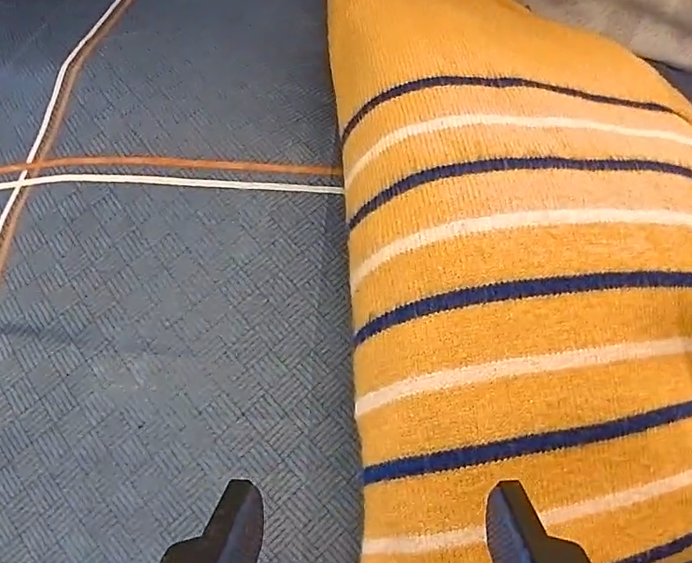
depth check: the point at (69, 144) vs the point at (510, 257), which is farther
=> The point at (69, 144)
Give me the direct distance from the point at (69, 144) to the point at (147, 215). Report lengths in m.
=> 0.059 meters
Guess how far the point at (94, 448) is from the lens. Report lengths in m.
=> 0.160 meters
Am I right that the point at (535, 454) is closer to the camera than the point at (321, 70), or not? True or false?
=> True
